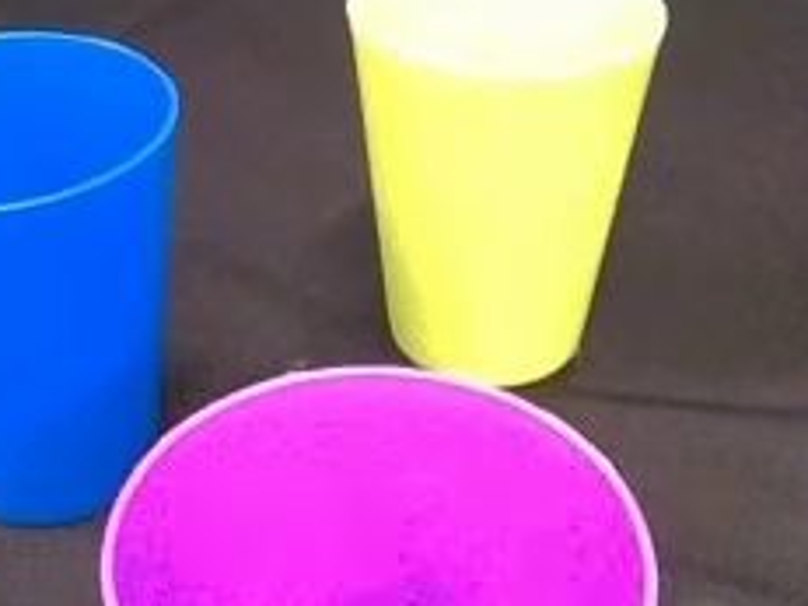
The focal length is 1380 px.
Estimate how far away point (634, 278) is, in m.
0.339
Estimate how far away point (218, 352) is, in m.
0.318
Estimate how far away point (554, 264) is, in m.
0.282
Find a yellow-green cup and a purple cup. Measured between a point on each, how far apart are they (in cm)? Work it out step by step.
Yellow-green cup: pixel (470, 274), depth ~ 28.3 cm
Purple cup: pixel (383, 590), depth ~ 20.4 cm
Gap across the image ~ 4.9 cm
Depth gap = 28.3 - 20.4 = 7.9 cm
Straight-line distance = sqrt(gap across the image**2 + depth gap**2) = sqrt(4.9**2 + 7.9**2) = 9.3 cm
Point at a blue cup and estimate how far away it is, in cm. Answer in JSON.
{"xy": [1, 162], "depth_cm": 28.2}
